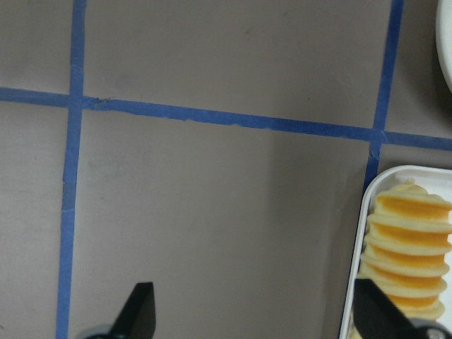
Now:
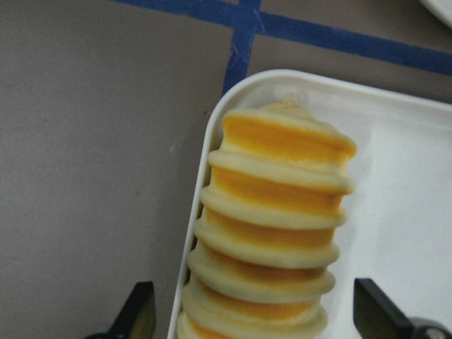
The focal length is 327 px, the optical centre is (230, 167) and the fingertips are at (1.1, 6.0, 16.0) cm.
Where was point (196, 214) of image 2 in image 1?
[360, 250]
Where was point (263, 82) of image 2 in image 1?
[394, 172]
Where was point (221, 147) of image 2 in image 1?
[377, 212]
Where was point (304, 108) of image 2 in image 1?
[420, 186]
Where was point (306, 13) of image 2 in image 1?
[410, 129]
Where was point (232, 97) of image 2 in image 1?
[378, 183]
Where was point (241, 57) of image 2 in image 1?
[375, 157]
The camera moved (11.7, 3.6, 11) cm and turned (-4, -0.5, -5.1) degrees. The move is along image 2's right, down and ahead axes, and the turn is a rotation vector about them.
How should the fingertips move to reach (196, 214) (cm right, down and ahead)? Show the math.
Match in image 1: (360, 250)
Lens distortion: small
Without the rotation = (360, 250) rotated by (4, 0.5, 5.1) degrees = (354, 237)
Disparity in x = 354 - 196 = 158 px
Pixels from centre = 354 - 230 = 124 px
Depth = (focal length * move right - pixels from centre * move ahead) / disparity = (327 * 11.7 - 124 * 11) / 158 = (3825.9 - 1364) / 158 = 2461.9 / 158 = 15.6 cm
Right of the camera = (x - centre x) * depth / focal length = (196 - 230) * 15.6 / 327 = -1.6 cm
Down from the camera = (y - centre y) * depth / focal length = (214 - 167) * 15.6 / 327 = 2.2 cm
From the fingertips = (right, down, depth) - fingertips = (-1.6, 2.2, 15.6) - (1.1, 6.0, 16.0) = (-2.7, -3.8, -0.4) cm
Would the fingertips close on that exact spot? no
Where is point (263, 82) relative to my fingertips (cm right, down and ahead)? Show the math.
Match in image 1: (394, 172)
Lens distortion: small
Without the rotation = (394, 172) rotated by (4, 0.5, 5.1) degrees = (397, 164)
Disparity in x = 397 - 263 = 134 px
Pixels from centre = 397 - 230 = 167 px
Depth = (focal length * move right - pixels from centre * move ahead) / disparity = (327 * 11.7 - 167 * 11) / 134 = (3825.9 - 1837) / 134 = 1988.9 / 134 = 14.8 cm
Right of the camera = (x - centre x) * depth / focal length = (263 - 230) * 14.8 / 327 = 1.5 cm
Down from the camera = (y - centre y) * depth / focal length = (82 - 167) * 14.8 / 327 = -3.8 cm
From the fingertips = (right, down, depth) - fingertips = (1.5, -3.8, 14.8) - (1.1, 6.0, 16.0) = (0.4, -9.8, -1.2) cm
Would the fingertips close on that exact spot? no
